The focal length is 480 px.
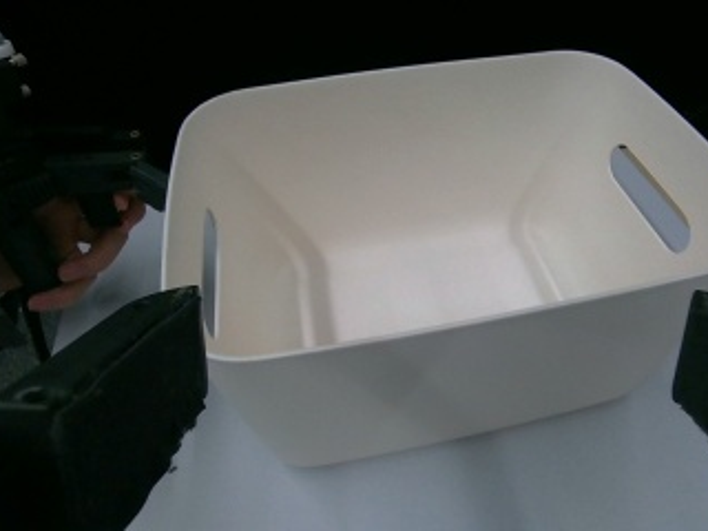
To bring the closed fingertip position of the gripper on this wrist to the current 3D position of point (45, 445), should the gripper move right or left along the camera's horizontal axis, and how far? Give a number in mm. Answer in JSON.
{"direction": "left", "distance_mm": 49}

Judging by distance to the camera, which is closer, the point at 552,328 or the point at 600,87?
the point at 552,328

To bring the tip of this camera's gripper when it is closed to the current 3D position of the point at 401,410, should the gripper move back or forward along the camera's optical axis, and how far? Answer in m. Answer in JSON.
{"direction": "forward", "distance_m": 0.117}

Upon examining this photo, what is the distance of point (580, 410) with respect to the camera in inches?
11.68

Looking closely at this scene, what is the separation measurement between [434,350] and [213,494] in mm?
179

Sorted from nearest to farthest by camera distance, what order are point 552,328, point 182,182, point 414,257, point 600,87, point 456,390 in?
point 552,328, point 456,390, point 182,182, point 600,87, point 414,257

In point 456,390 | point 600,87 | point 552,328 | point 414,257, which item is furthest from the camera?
point 414,257

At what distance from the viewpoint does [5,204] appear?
258mm

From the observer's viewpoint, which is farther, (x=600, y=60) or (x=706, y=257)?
(x=600, y=60)

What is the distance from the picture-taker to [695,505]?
25.7 centimetres

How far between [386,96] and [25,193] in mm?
205

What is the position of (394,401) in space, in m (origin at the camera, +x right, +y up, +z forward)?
(0.019, -0.062, 0.217)

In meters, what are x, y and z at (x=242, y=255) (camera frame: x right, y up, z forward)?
(-0.070, 0.006, 0.311)

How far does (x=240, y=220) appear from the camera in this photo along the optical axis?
0.313 metres

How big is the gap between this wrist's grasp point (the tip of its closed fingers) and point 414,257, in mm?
278

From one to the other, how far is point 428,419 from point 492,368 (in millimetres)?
54

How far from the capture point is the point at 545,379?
23.2cm

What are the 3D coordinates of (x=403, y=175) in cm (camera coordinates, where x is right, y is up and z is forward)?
(3.7, 6.5, 34.8)

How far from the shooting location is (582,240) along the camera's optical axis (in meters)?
0.345

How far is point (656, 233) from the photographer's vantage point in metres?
0.280

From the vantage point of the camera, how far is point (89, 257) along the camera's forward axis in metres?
0.307

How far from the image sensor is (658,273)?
0.911ft

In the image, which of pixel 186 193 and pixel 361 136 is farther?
pixel 361 136

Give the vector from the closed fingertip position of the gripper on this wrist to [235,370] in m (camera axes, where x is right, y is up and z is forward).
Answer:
(-0.059, -0.031, 0.063)

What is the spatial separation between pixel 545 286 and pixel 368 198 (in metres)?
0.151

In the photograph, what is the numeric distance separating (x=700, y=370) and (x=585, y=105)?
289 millimetres

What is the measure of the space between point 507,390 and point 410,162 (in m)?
0.176
